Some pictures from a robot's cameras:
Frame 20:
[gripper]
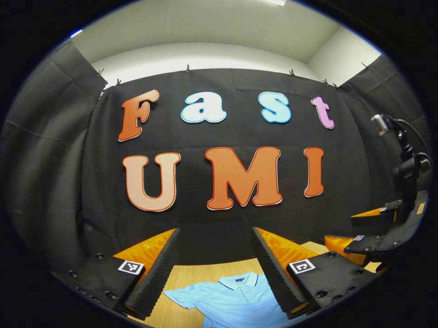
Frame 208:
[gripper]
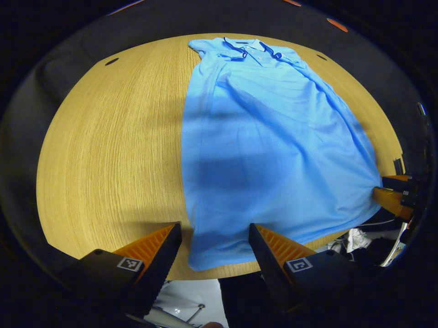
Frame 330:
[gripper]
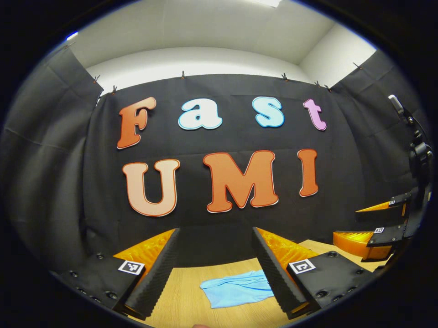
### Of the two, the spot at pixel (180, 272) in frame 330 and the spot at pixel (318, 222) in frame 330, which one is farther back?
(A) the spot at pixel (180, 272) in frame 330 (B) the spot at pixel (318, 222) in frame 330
B

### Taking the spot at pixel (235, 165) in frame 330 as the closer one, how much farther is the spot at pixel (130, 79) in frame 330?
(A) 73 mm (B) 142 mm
B

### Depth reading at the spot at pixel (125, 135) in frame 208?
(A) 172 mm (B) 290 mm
A

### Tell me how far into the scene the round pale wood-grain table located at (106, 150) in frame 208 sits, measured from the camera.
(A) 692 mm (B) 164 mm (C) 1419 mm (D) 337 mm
B

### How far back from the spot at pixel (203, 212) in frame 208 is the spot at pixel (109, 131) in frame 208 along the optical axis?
30 mm.

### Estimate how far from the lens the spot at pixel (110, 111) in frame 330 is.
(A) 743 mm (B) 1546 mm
A

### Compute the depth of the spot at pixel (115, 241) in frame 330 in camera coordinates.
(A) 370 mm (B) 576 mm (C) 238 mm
B

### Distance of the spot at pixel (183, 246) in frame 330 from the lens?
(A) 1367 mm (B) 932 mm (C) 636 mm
C

